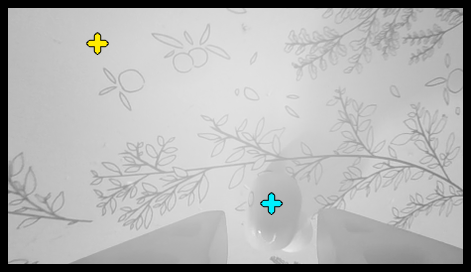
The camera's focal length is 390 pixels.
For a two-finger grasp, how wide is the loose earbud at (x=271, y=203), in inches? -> 0.6
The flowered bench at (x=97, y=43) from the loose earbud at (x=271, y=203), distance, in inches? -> 2.4
